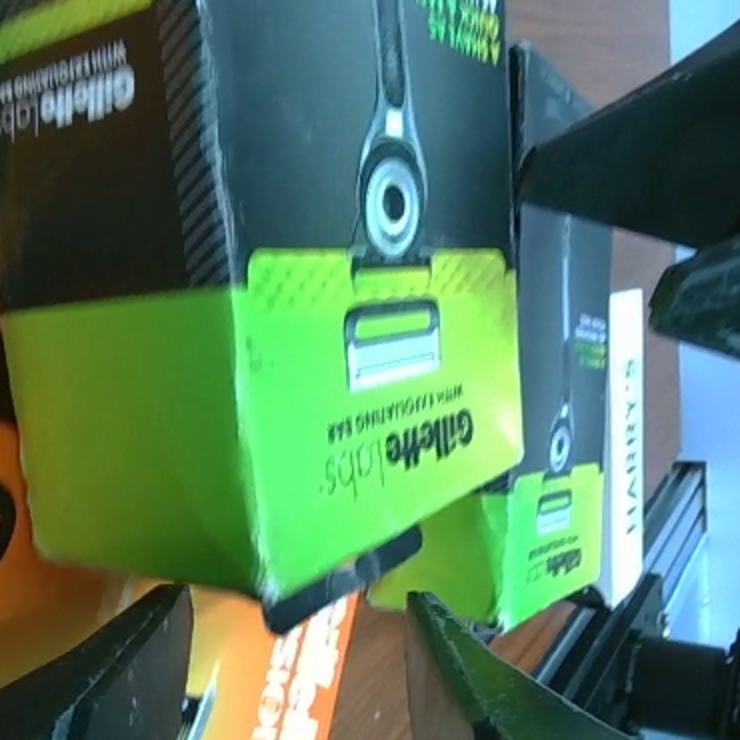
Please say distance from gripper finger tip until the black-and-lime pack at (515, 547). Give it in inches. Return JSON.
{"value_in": 5}
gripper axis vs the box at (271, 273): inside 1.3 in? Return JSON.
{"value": false}
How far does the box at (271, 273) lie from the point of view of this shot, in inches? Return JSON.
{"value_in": 4}
